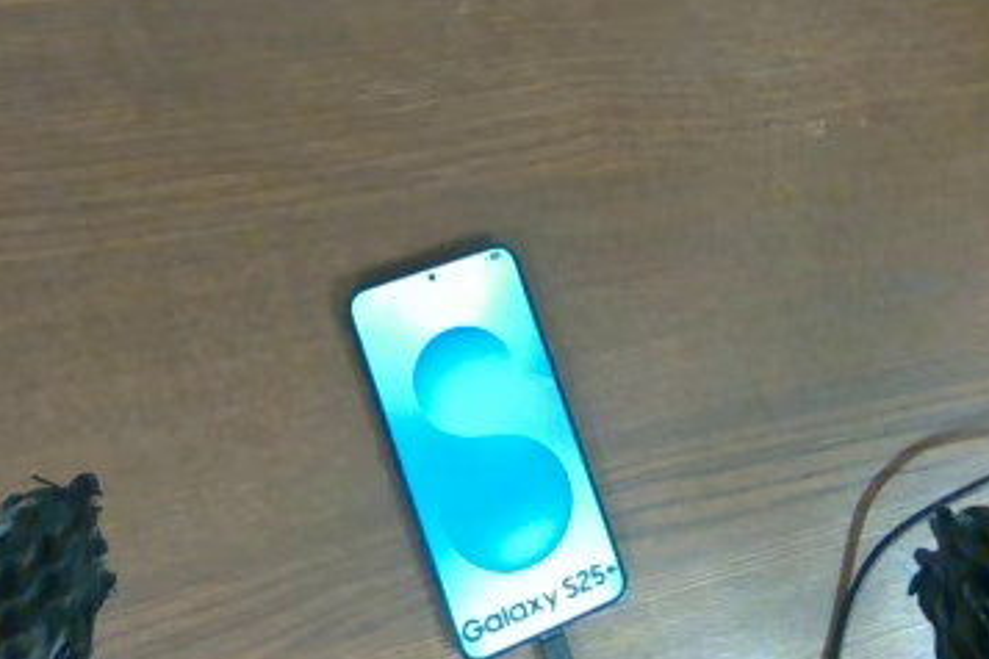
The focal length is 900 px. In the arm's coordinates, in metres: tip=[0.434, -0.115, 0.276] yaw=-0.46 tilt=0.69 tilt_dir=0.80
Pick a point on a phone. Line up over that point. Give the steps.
Phone: pixel (502, 488)
Spot straight below the gripper: (354, 445)
Error right in the image ≈ 0.060 m
Error up in the image ≈ -0.017 m
Image right, in the arm's axes = (cos(yaw), sin(yaw)) = (cos(-0.46), sin(-0.46)) = (0.896, -0.444)
Image up, in the arm's axes = (-sin(yaw), cos(yaw)) = (0.444, 0.896)
Move = error right × image right + error up × image up = 0.060 × (0.896, -0.444) + (-0.017) × (0.444, 0.896) = (0.046, -0.042) m
Goal = tip + move = (0.434, -0.115) + (0.046, -0.042) = (0.480, -0.157) m
Length of the move = √(0.046² + (-0.042)²) = 0.062 m
Already lined up (within 0.02 m)? 0.062 ≥ 0.02, so no
